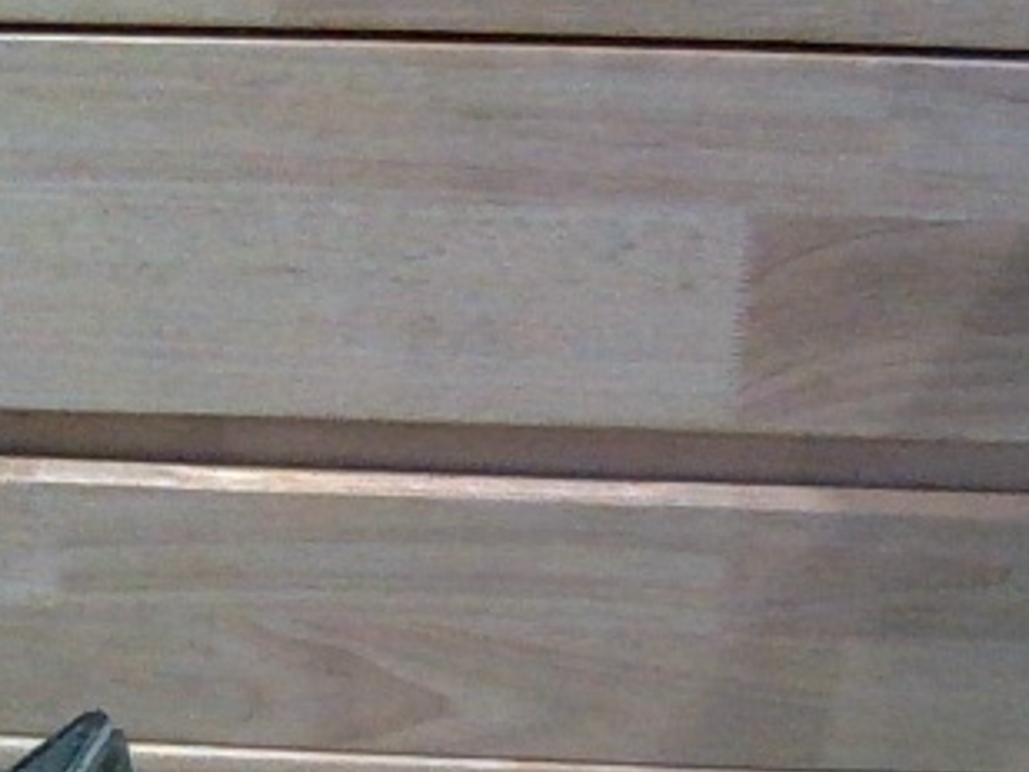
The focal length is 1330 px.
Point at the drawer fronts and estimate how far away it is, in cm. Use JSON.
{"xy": [421, 231], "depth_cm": 42.4}
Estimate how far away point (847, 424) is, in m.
0.456
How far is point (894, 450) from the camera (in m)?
0.469
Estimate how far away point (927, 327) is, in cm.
43.5
